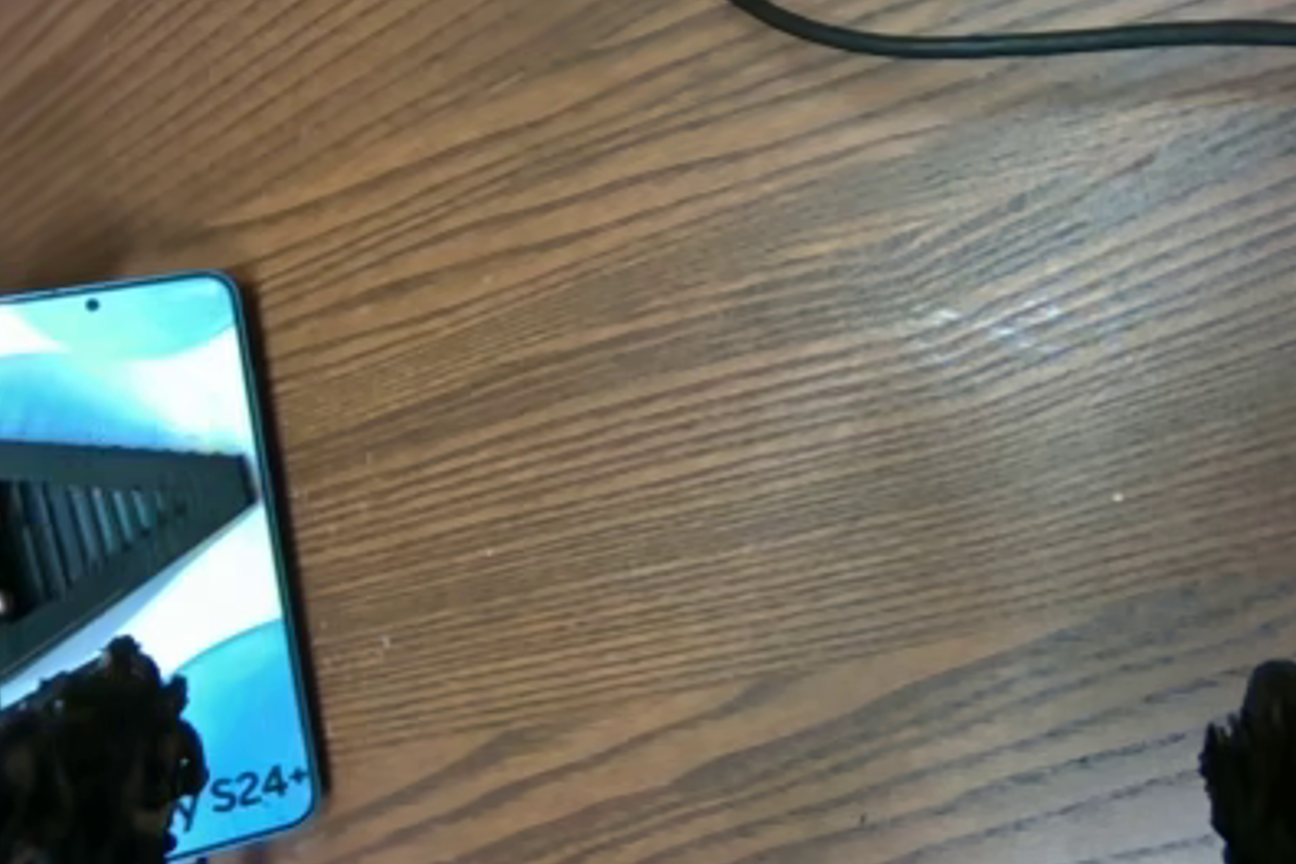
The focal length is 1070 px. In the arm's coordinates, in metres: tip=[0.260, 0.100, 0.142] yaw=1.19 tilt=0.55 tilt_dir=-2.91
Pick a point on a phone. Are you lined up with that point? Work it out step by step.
Phone: pixel (112, 364)
Where the gripper would land: (954, 488)
Error right in the image ≈ -0.227 m
Error up in the image ≈ 0.026 m
Image right, in the arm's axes = (cos(yaw), sin(yaw)) = (cos(1.19), sin(1.19)) = (0.372, 0.928)
Image up, in the arm's axes = (-sin(yaw), cos(yaw)) = (-0.928, 0.372)
Move = error right × image right + error up × image up = -0.227 × (0.372, 0.928) + 0.026 × (-0.928, 0.372) = (-0.109, -0.201) m
New position = tip + move = (0.260, 0.100) + (-0.109, -0.201) = (0.151, -0.101) m
Length of the move = √((-0.109)² + (-0.201)²) = 0.229 m
Lined up (within 0.02 m)? 0.229 ≥ 0.02, so no
